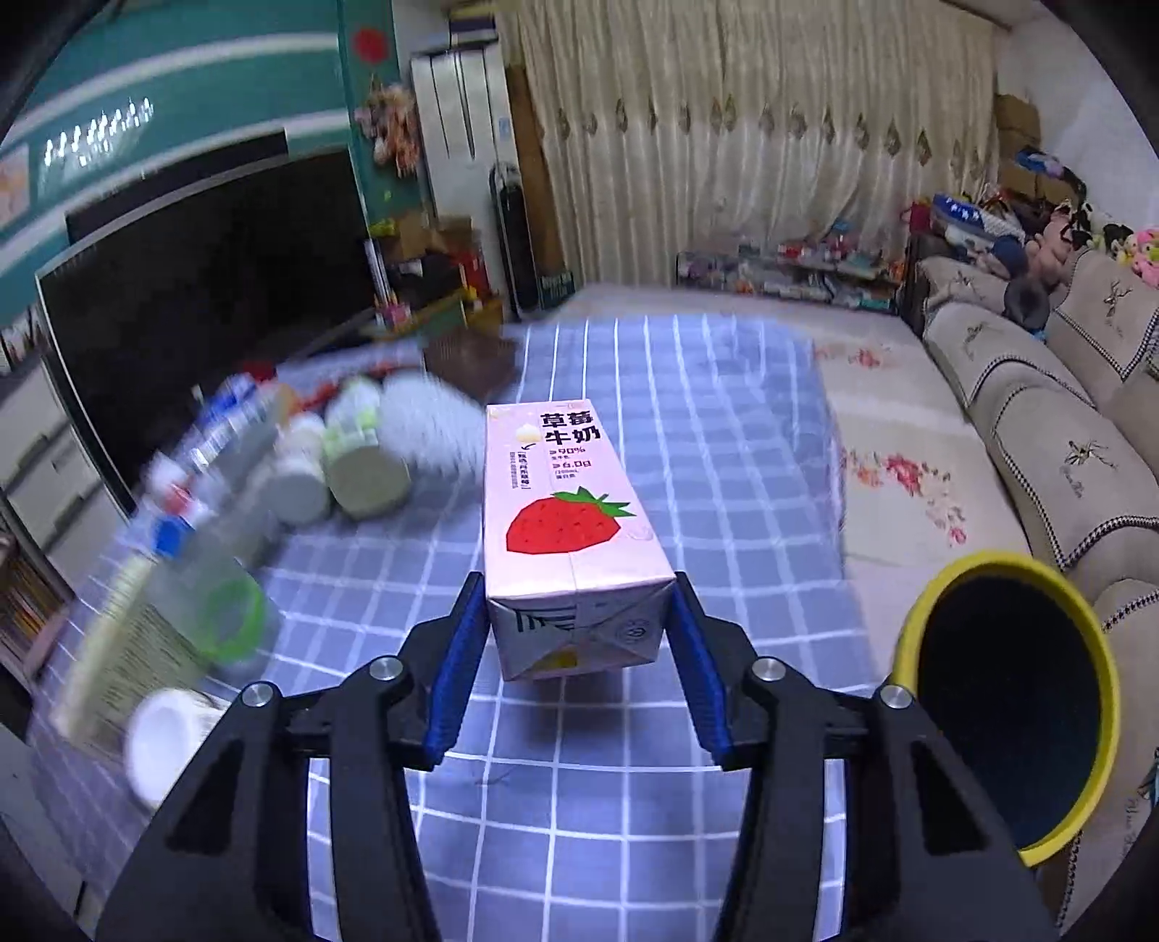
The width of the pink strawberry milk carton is 4.3 cm.
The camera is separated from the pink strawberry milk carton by 11.2 cm.
